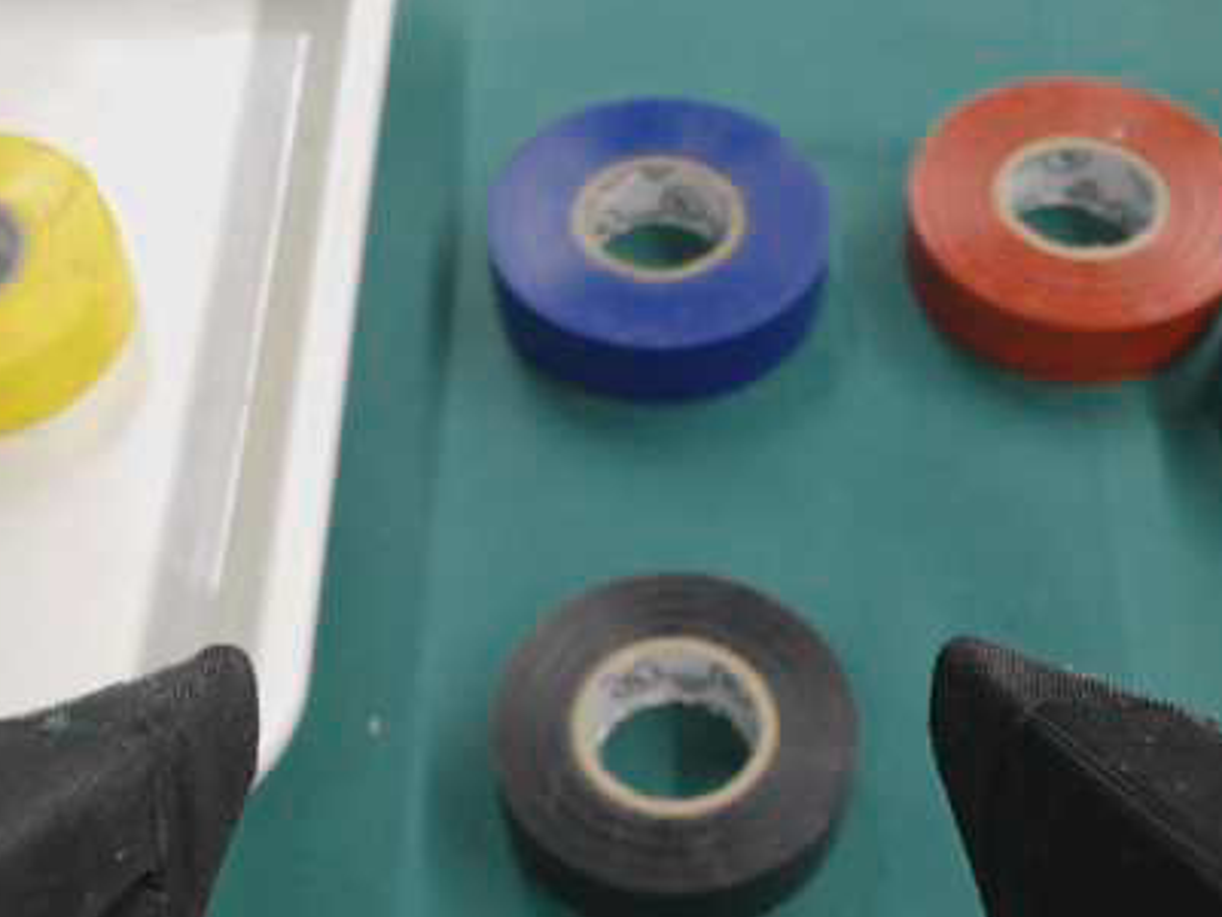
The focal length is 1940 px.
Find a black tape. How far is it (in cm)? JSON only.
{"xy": [635, 860], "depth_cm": 33.6}
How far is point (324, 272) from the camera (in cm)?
38.4
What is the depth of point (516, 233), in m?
0.420
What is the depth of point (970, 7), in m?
0.478
